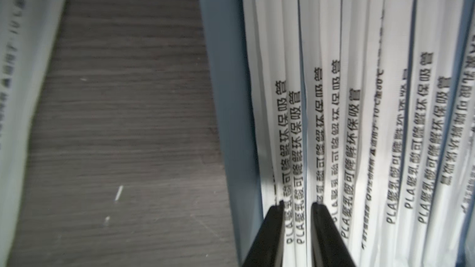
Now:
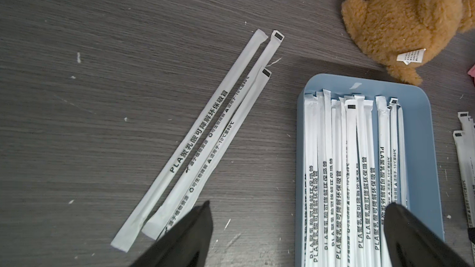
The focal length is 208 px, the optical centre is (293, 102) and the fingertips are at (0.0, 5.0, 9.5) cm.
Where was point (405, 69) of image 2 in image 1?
out of view
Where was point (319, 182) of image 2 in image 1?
[304, 116]
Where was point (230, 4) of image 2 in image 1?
out of view
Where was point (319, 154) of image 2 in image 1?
[304, 50]
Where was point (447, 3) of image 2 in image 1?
out of view
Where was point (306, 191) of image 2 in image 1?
[271, 136]
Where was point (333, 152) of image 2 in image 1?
[344, 43]
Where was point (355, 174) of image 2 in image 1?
[396, 93]
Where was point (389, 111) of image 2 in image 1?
out of view
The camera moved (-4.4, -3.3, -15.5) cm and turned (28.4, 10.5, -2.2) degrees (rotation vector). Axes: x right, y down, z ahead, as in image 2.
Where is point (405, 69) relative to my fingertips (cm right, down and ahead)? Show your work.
In image 1: out of view, so can't triangulate
Depth by eye: about 27.5 cm
Right of the camera: about 14.9 cm
Down from the camera: about -4.0 cm
Offset = (right, down, depth) - fingertips = (14.9, -4.0, 27.5) - (0.0, 5.0, 9.5) = (14.9, -9.0, 18.0) cm
Would closing now pinch that exact spot? no
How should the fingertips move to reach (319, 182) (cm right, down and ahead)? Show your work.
In image 1: (304, 116)
Lens distortion: small
Without the rotation = (304, 116) rotated by (-28.4, -10.5, 2.2) degrees = (260, 234)
Shift in x = 260 - 319 = -59 px
Pixels from centre = 260 - 293 = -33 px
Depth = (focal length * move right - pixels from centre * move ahead) / shift = (208 * (-4.4) - (-33) * (-15.5)) / (-59) = (-915.2 - 511.5) / (-59) = -1426.7 / (-59) = 24.2 cm
Right of the camera: about 3.0 cm
Down from the camera: about 8.9 cm
Offset = (right, down, depth) - fingertips = (3.0, 8.9, 24.2) - (0.0, 5.0, 9.5) = (3.0, 3.9, 14.7) cm
Would closing now pinch that exact spot? no
